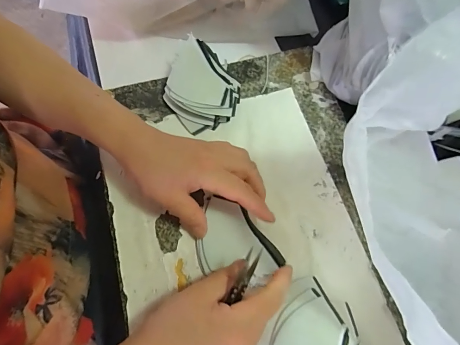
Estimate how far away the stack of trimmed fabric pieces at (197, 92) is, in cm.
39.3
